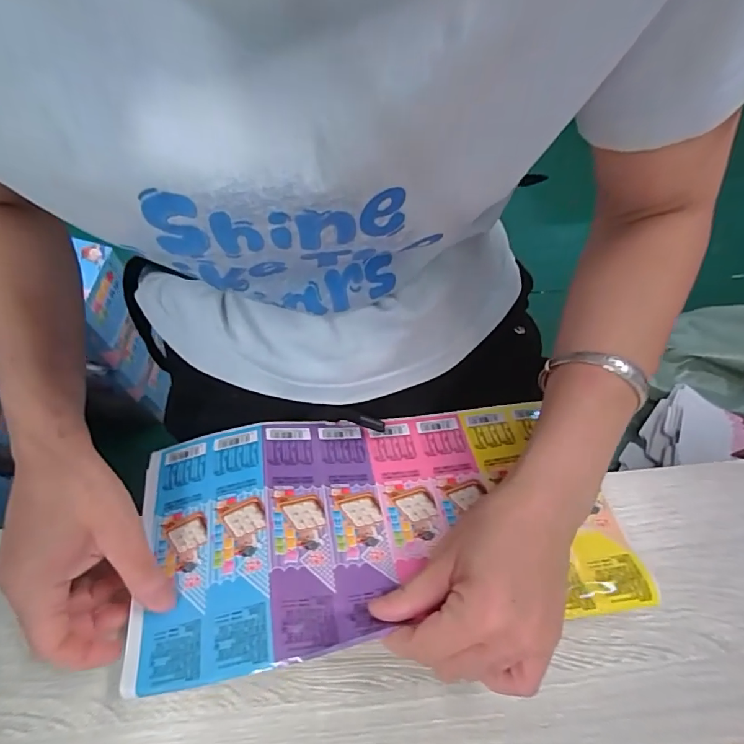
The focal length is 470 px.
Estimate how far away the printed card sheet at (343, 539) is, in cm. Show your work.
Endpoints: (119, 678), (655, 583)
Real size: about 38.0 cm
Size in the image = sqrt((655 - 119)^2 + (678 - 583)^2) = 544 px
Depth = focal length * real size / size in the image = 470 * 38.0 / 544 = 32.8 cm
